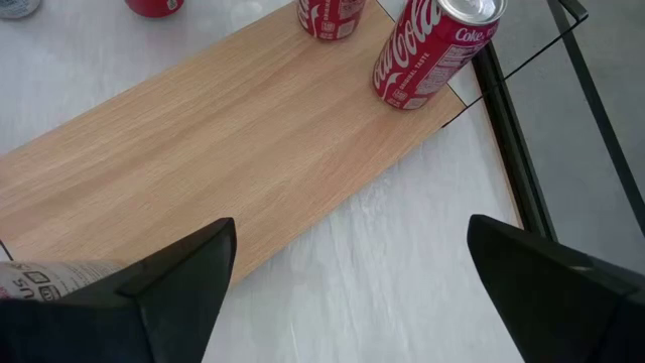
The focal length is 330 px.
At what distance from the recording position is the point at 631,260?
1.342 meters

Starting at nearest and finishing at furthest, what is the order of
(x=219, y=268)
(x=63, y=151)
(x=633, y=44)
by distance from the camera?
(x=219, y=268) < (x=63, y=151) < (x=633, y=44)

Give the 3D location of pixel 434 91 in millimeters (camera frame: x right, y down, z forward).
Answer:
(104, -82, 291)

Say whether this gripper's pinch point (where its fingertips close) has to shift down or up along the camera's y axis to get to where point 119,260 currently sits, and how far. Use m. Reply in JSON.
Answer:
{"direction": "down", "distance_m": 0.043}

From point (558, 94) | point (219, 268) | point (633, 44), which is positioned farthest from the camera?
point (633, 44)

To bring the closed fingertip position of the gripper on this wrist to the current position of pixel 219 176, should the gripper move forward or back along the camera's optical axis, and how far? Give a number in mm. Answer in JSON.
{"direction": "forward", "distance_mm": 178}

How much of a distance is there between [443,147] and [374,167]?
119mm

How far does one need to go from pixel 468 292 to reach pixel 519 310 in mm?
290

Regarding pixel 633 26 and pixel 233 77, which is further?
pixel 633 26

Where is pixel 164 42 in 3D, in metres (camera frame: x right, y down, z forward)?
(-0.171, -0.155, 0.359)

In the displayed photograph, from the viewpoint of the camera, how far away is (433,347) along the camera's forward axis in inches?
12.70

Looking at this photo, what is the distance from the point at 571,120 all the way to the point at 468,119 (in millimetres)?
1429

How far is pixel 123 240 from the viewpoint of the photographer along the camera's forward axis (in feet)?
0.864

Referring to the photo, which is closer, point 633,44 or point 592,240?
point 592,240

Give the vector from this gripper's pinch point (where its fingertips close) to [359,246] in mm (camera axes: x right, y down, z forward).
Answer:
(31, 48, 226)

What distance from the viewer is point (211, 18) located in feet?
1.227

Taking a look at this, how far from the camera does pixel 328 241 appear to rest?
332 mm

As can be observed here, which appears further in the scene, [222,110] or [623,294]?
[222,110]

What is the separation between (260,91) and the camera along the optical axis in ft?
1.020

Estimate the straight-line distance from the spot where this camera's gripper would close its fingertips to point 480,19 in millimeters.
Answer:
189

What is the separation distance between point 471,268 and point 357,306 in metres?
0.131

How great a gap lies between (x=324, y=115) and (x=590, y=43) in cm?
190.1

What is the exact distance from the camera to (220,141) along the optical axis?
0.294 meters

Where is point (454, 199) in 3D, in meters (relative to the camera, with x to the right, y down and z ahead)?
(0.151, 0.019, 0.364)

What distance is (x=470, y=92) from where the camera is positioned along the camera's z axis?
39.9cm

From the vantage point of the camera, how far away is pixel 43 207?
0.851ft

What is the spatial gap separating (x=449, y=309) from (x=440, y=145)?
0.586ft
